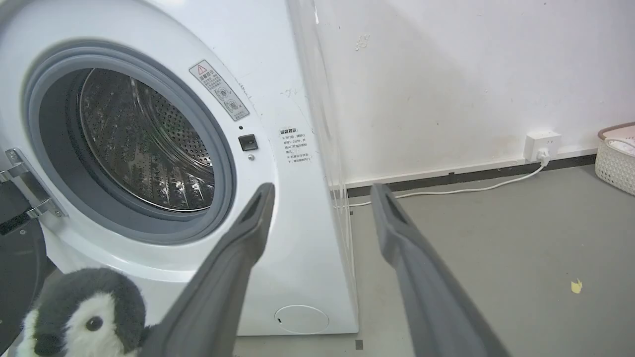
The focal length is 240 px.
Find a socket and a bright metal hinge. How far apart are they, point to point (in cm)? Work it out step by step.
Socket: pixel (541, 140), depth ≈ 83.8 cm
Bright metal hinge: pixel (45, 205), depth ≈ 42.7 cm
Offset in the image plane ≈ 131.7 cm
Depth offset = 83.8 - 42.7 = 41.1 cm
Distance = √(offset in the image plane² + depth offset²) = √(131.7² + 41.1²) = 138.0 cm
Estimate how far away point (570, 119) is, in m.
0.806
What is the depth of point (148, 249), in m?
0.484
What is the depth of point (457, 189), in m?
0.885
